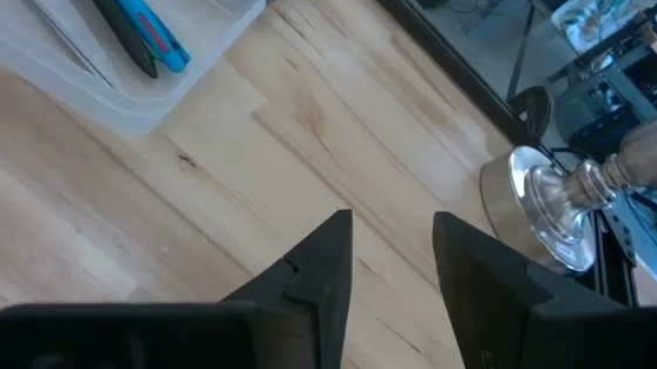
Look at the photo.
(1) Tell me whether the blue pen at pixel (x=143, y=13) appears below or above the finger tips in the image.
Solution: Above.
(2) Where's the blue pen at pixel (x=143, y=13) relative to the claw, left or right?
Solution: Left.
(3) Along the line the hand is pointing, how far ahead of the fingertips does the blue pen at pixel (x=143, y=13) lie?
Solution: 12.4 centimeters.
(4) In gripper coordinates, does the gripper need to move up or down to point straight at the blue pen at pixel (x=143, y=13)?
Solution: Up.
